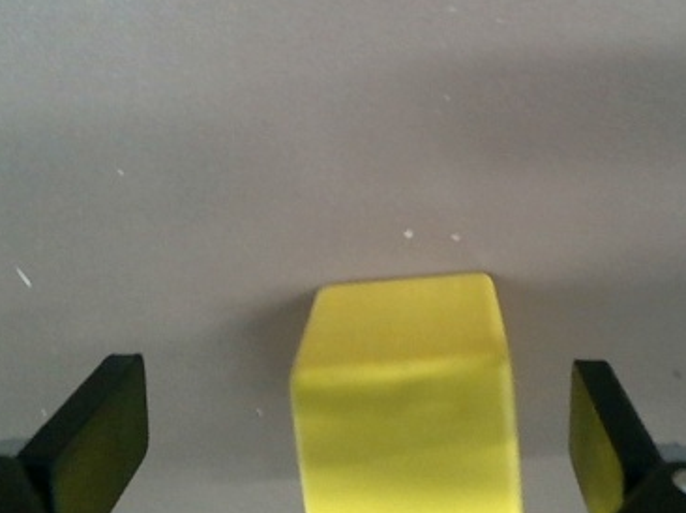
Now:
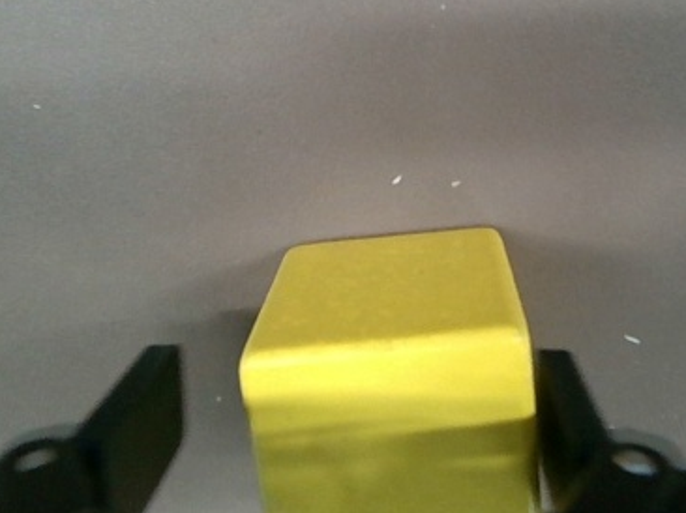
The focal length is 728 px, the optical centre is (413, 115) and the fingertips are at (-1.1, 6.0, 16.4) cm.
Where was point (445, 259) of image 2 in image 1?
[446, 299]
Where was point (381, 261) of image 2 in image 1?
[395, 300]
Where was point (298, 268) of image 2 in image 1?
[329, 305]
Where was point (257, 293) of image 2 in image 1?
[295, 324]
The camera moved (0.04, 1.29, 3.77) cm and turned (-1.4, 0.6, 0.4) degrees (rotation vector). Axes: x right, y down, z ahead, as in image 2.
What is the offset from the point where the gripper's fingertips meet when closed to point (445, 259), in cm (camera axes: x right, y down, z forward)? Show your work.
In image 1: (446, 299)
Lens distortion: small
Without the rotation = (446, 299) rotated by (1.4, -0.6, -0.4) degrees = (439, 280)
Disparity in y = 280 - 259 = 21 px
Pixels from centre = 280 - 115 = 165 px
Depth = (focal length * move down - pixels from centre * move ahead) / disparity = (728 * 1.29 - 165 * 3.77) / 21 = (939.12 - 622.05) / 21 = 317.07 / 21 = 15.1 cm
Right of the camera = (x - centre x) * depth / focal length = (445 - 413) * 15.1 / 728 = 0.7 cm
Down from the camera = (y - centre y) * depth / focal length = (259 - 115) * 15.1 / 728 = 3.0 cm
From the fingertips = (right, down, depth) - fingertips = (0.7, 3.0, 15.1) - (-1.1, 6.0, 16.4) = (1.8, -3.0, -1.3) cm
Between the fingers? no
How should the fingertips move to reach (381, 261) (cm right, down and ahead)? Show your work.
In image 1: (395, 300)
Lens distortion: small, but the shift is too small to rely on once the turn is undone
Depth ≈ 15.4 cm
Right of the camera = (x - centre x) * depth / focal length = (381 - 413) * 15.4 / 728 = -0.7 cm
Down from the camera = (y - centre y) * depth / focal length = (261 - 115) * 15.4 / 728 = 3.1 cm
From the fingertips = (right, down, depth) - fingertips = (-0.7, 3.1, 15.4) - (-1.1, 6.0, 16.4) = (0.4, -2.9, -1.0) cm
Between the fingers? no
